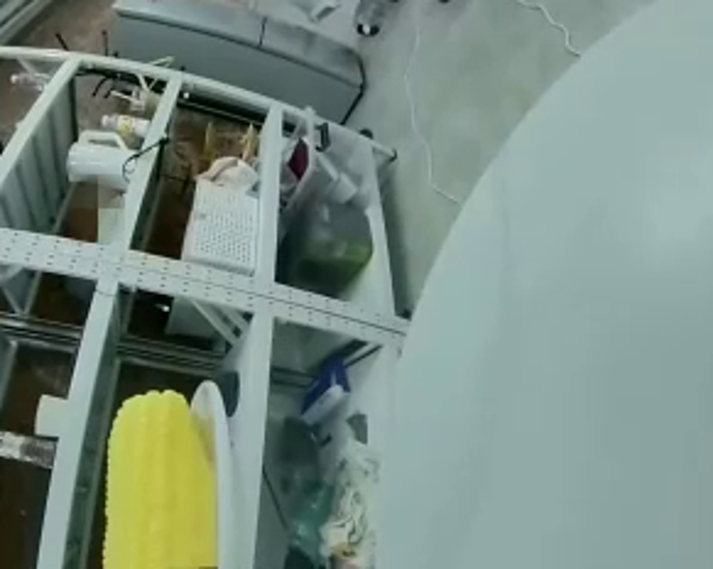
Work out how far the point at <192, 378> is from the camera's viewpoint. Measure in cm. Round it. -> 131
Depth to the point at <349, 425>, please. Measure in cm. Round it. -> 109
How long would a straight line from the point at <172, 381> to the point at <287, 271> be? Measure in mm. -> 620
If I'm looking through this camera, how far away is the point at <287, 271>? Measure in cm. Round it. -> 132
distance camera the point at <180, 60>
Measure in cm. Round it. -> 183
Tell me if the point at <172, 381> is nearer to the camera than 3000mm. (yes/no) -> Yes
